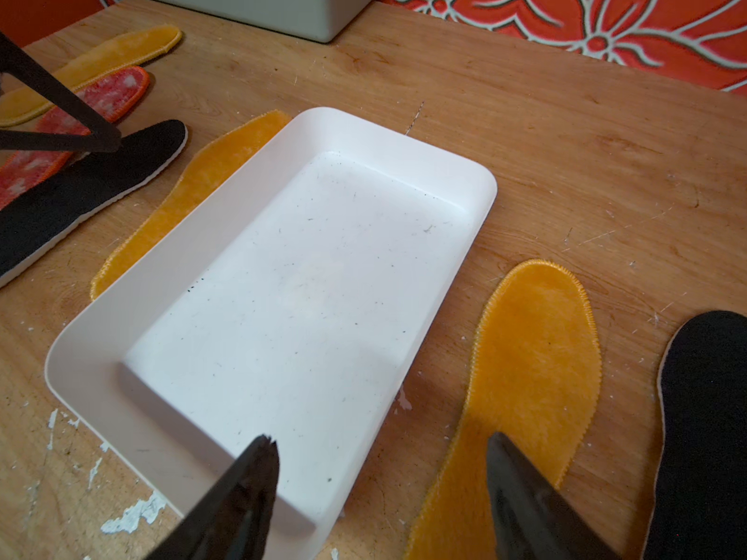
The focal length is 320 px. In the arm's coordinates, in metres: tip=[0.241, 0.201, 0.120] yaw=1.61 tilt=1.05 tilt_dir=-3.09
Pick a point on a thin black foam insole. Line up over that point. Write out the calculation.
Thin black foam insole: at (27, 224)
Going straight down, the gripper lands at: (382, 473)
Gap right in the picture ≈ -0.306 m
Gap up in the picture ≈ 0.166 m
Picture right, in the arm's axes = (cos(yaw), sin(yaw)) = (cos(1.61), sin(1.61)) = (-0.039, 0.999)
Picture up, in the arm's axes = (-sin(yaw), cos(yaw)) = (-0.999, -0.039)
Move = gap right · picture right + gap up · picture up = -0.306 · (-0.039, 0.999) + 0.166 · (-0.999, -0.039) = (-0.154, -0.312) m
Goal = tip + move = (0.241, 0.201) + (-0.154, -0.312) = (0.087, -0.111) m
Length of the move = √((-0.154)² + (-0.312)²) = 0.348 m
Lined up to begin with (within 0.02 m)? 0.348 ≥ 0.02, so no
